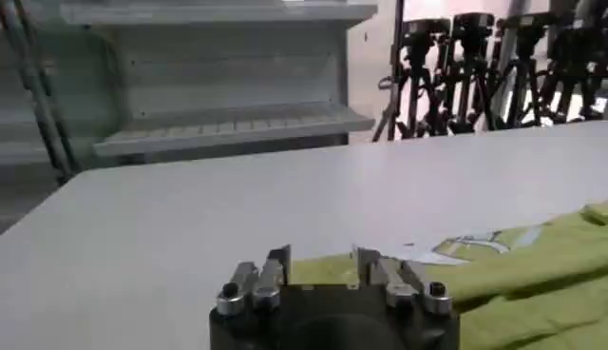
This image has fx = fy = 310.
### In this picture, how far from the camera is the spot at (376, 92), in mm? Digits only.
1480

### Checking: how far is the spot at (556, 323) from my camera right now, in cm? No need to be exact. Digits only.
21

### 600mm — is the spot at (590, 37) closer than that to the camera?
no

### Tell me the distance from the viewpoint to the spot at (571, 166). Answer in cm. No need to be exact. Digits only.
50

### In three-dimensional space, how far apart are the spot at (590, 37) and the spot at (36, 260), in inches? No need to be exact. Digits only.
75

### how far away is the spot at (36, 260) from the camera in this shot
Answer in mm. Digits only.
315

